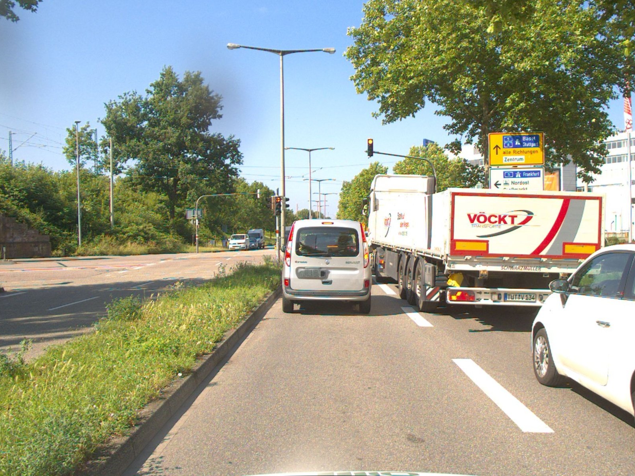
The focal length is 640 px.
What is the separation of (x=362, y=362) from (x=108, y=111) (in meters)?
77.1

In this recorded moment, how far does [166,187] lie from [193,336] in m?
74.2

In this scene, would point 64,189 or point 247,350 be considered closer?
point 247,350

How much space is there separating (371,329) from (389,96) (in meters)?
16.7

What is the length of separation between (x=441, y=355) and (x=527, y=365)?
3.61ft

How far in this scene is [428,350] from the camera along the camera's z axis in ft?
27.7

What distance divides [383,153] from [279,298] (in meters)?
18.1

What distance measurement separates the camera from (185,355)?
6820 millimetres

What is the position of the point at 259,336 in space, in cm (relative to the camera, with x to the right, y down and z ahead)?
(-86, 140, 953)

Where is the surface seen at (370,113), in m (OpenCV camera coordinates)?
(2.11, -4.69, 25.18)

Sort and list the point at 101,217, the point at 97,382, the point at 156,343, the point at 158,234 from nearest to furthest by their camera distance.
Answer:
the point at 97,382 < the point at 156,343 < the point at 101,217 < the point at 158,234

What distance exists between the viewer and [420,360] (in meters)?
7.81

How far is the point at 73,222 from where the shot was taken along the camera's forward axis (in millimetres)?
53753

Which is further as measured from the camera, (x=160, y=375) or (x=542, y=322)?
(x=542, y=322)

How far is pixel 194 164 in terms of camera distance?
78.9 m

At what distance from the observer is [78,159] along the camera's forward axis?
5169cm

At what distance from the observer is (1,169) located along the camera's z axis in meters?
52.2

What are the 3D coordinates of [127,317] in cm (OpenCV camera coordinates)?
(-280, 112, 951)

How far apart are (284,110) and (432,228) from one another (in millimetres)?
22492

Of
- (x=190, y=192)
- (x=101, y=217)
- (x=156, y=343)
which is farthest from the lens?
(x=190, y=192)

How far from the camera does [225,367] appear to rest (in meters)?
7.36

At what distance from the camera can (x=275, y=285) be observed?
16.3 meters

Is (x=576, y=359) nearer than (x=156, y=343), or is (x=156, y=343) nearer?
(x=576, y=359)
